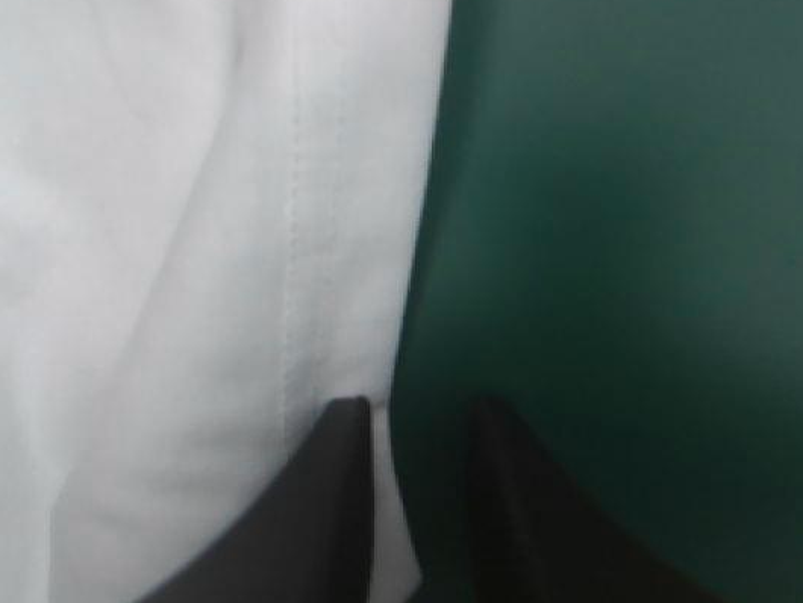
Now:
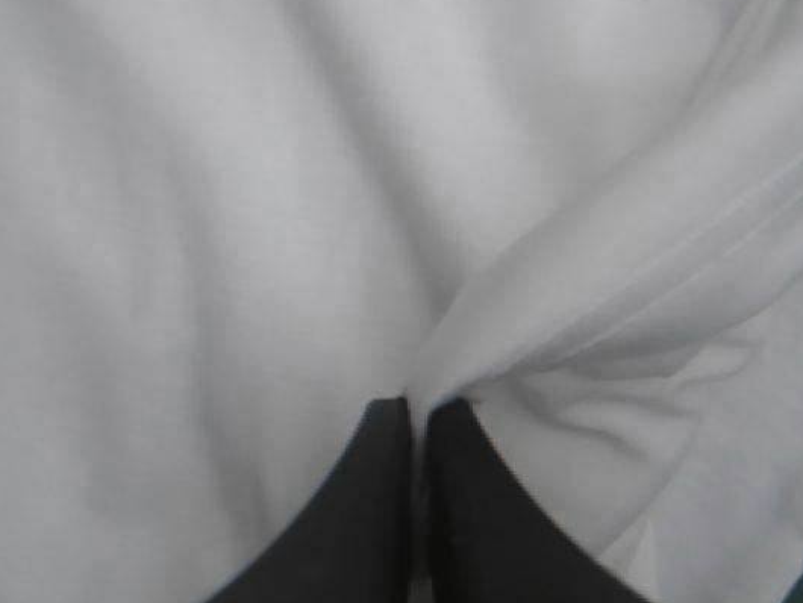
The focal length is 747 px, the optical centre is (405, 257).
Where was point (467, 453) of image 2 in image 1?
on the gripper
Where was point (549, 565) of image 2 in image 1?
on the gripper
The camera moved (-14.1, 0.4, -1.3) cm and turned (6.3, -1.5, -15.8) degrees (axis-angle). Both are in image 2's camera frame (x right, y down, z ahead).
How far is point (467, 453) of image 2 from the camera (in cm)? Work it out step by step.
In image 1: it moves with the camera, so can't triangulate
Depth ≈ 9.8 cm
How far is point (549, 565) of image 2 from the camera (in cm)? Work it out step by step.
In image 1: it moves with the camera, so can't triangulate
Depth ≈ 7.4 cm
